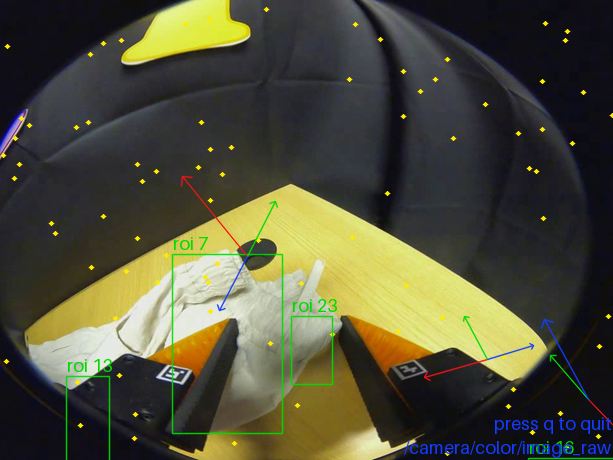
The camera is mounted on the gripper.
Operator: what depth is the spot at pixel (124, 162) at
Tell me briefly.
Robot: Roughly 19.9 centimeters from the viewpoint.
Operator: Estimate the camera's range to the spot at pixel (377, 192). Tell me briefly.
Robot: Somewhere near 60.9 centimeters.
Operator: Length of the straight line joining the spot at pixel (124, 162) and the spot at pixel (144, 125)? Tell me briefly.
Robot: Roughly 7.1 centimeters in a straight line.
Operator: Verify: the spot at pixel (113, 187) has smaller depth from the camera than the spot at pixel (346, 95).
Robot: yes
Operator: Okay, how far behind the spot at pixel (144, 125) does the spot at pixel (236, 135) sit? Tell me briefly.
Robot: The spot at pixel (236, 135) is farther by 9.9 centimeters.
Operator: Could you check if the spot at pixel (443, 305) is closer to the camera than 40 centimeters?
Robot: yes
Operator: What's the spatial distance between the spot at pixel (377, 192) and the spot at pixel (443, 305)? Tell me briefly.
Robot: Approximately 47.8 centimeters.
